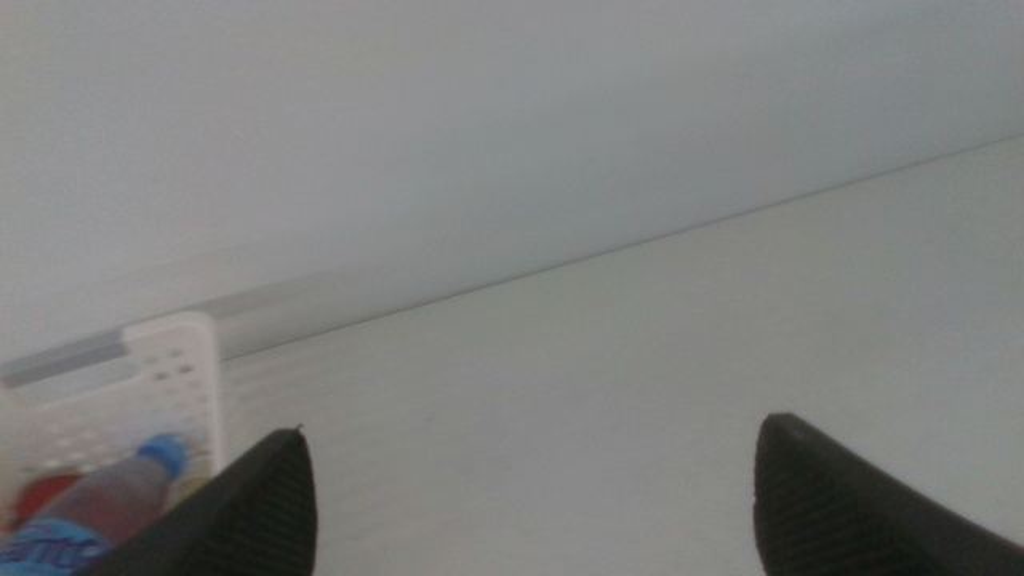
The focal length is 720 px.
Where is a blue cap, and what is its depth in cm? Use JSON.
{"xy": [162, 448], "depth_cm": 50.0}
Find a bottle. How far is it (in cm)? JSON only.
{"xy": [93, 517], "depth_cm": 41.2}
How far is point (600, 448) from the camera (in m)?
0.53
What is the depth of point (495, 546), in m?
0.49
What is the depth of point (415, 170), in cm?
54.4
